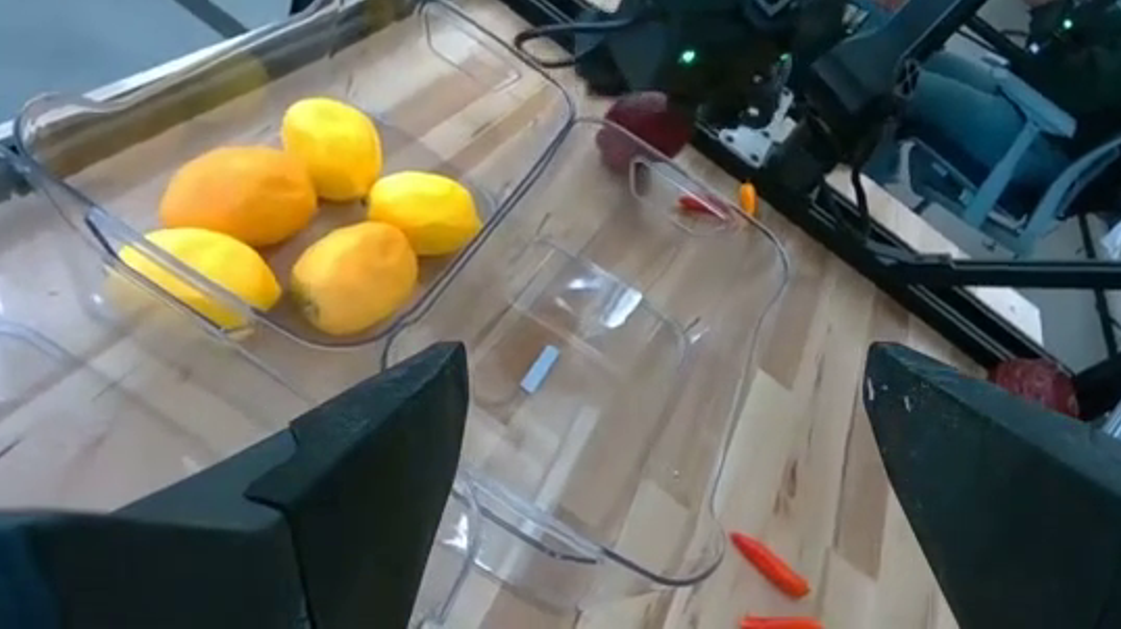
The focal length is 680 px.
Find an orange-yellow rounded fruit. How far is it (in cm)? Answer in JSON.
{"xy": [240, 192], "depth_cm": 34.2}
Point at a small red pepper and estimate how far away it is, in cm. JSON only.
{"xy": [759, 555], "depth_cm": 41.6}
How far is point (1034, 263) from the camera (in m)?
0.612
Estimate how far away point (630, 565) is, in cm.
37.9
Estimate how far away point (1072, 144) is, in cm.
164.6
